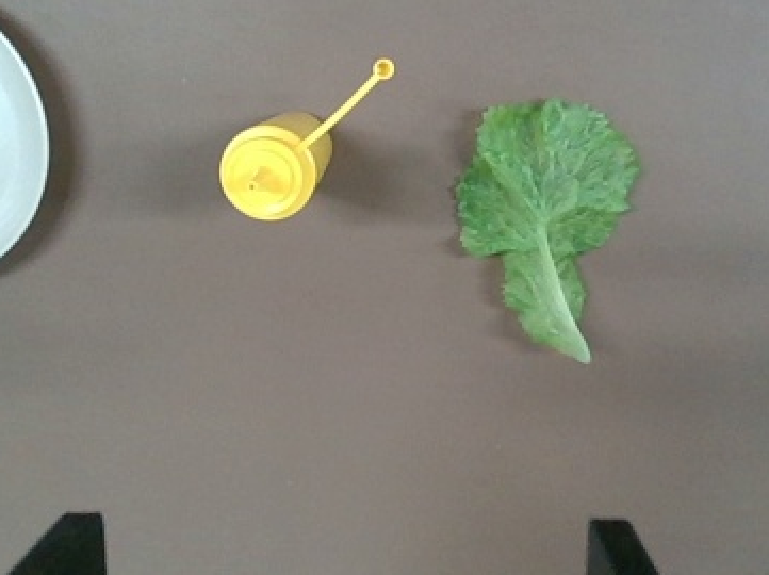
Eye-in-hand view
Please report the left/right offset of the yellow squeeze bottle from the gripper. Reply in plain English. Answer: Roughly 52 millimeters left for the yellow squeeze bottle.
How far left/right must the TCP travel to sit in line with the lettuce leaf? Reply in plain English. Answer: Around 101 millimeters right.
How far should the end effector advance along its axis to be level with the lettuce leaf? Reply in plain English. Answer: Looks like 376 millimeters.
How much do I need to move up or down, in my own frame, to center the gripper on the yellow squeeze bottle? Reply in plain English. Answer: Go 67 millimeters up.
